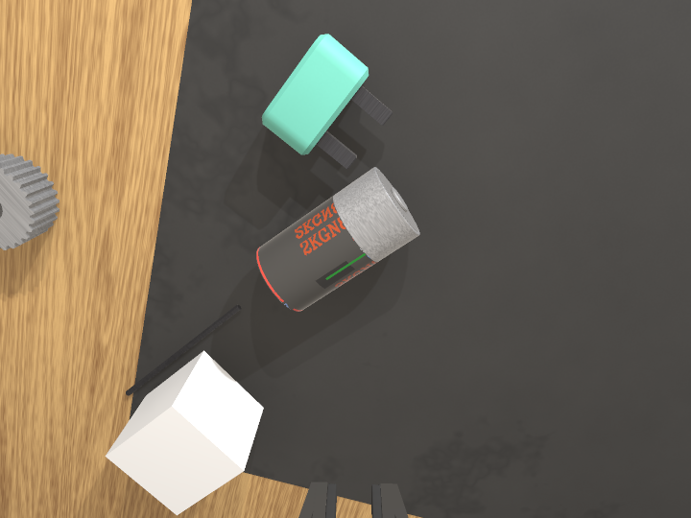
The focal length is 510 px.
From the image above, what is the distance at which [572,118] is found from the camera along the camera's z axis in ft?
0.678

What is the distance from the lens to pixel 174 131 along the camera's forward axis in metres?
0.217

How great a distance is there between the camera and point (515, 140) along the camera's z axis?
0.692 ft

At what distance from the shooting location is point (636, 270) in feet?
0.751

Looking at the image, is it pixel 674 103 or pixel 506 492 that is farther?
pixel 506 492

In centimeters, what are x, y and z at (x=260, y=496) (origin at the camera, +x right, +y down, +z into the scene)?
(-4.8, 13.5, 29.0)

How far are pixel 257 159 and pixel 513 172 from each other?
0.109m

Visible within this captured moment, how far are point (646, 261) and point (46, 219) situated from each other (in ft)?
0.880

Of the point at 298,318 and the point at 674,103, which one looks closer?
the point at 674,103

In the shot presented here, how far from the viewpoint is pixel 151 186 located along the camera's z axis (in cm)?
22.6

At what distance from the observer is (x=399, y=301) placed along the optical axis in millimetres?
240

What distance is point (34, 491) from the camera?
29.7 cm

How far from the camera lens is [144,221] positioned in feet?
0.762

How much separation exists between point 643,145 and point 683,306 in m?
0.080

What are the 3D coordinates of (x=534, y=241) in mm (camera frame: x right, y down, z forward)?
(84, -8, 226)

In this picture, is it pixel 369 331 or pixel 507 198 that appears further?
pixel 369 331

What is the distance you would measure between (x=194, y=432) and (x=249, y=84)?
0.487 feet
